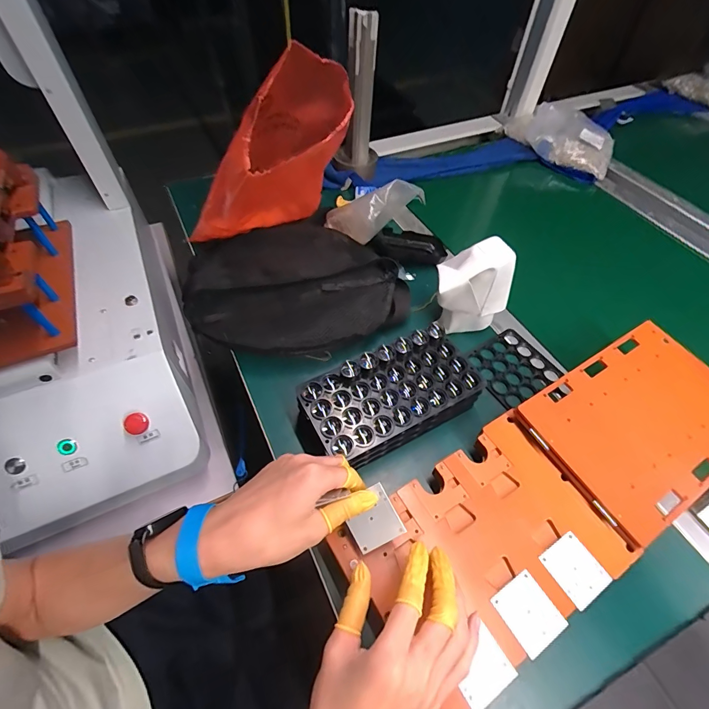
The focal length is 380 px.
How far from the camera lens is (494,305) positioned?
49.5cm

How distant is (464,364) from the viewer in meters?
0.439

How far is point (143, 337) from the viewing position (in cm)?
53.0

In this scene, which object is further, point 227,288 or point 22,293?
point 227,288

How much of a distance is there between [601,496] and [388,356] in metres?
0.251

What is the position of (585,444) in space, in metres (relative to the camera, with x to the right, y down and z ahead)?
(0.239, 0.093, 0.389)

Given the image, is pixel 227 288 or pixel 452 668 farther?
pixel 227 288

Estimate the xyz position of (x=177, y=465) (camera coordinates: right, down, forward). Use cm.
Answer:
(-25.6, 16.0, 54.2)

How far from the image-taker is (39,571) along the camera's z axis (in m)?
0.334

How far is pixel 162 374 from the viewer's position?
1.685ft

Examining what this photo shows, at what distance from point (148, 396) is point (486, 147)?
35.01 inches

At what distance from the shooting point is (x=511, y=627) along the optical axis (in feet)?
1.019

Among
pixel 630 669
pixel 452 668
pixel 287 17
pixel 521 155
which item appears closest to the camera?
pixel 452 668

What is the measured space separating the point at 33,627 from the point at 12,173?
0.537m

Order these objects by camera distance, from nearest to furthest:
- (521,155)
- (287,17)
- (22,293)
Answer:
(22,293) < (521,155) < (287,17)

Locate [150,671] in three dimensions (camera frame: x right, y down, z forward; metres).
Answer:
(-0.237, 0.369, 0.437)

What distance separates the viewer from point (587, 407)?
0.407 meters

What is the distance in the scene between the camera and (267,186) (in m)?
0.452

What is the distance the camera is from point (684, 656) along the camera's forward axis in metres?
0.324

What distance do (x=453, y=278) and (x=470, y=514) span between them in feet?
0.874

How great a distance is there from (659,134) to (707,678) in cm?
130.2

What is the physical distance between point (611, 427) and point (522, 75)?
888 mm

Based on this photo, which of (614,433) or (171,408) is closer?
(614,433)
